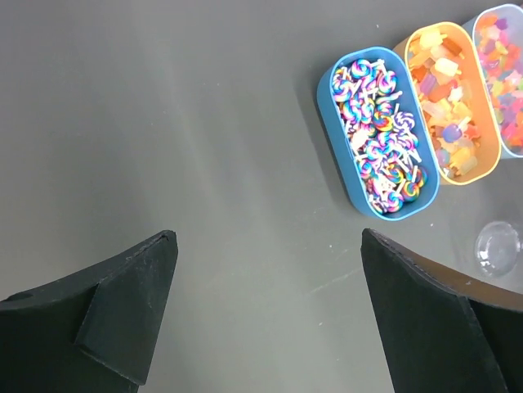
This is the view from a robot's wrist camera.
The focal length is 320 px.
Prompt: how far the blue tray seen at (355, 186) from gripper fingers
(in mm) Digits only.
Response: 229

